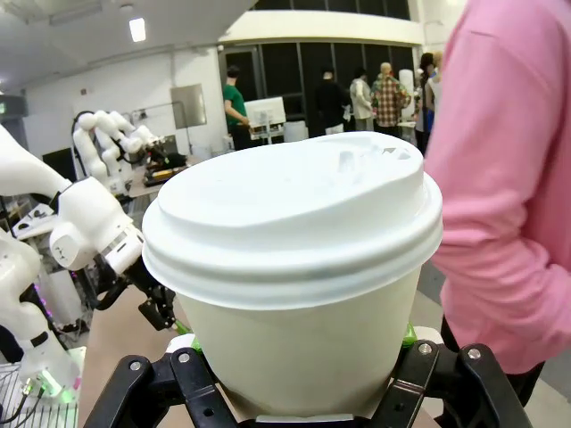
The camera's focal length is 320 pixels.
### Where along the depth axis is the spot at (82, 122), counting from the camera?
1.73 meters

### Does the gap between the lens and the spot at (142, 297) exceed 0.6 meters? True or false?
true

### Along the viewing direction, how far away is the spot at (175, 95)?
5.60 meters

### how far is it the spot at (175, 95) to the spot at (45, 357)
5.86 meters

